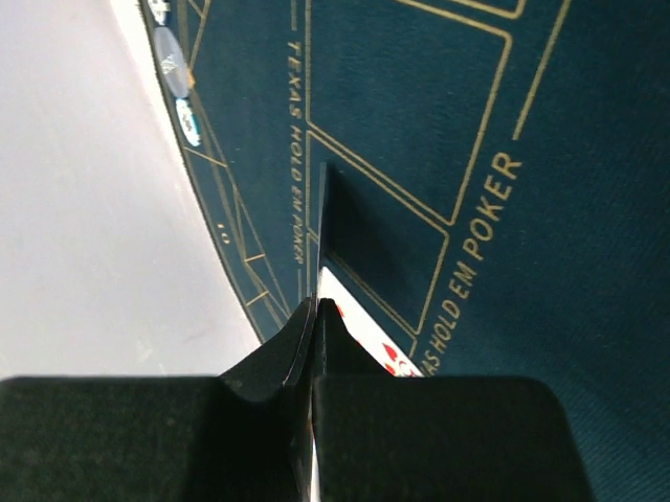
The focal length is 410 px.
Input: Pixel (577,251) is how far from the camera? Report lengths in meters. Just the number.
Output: 0.104
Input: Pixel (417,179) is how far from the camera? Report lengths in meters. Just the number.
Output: 0.143
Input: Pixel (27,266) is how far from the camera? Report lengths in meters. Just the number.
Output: 0.383
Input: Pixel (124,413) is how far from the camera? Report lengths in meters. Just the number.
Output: 0.032
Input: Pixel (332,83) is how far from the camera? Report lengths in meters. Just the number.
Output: 0.161
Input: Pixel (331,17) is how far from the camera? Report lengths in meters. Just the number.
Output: 0.145
